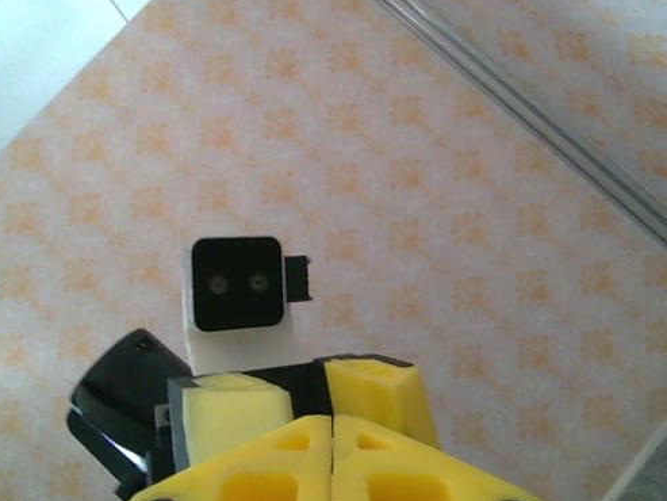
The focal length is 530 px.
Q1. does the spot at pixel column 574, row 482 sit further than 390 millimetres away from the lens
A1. yes

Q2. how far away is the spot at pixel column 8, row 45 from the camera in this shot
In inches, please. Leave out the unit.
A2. 81.0

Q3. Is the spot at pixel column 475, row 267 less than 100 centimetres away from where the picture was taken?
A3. yes

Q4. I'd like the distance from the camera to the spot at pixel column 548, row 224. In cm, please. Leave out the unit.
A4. 77.1

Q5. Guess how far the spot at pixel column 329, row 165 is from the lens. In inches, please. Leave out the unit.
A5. 30.7

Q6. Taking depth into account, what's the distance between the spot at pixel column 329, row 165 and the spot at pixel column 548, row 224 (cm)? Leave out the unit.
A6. 33.3

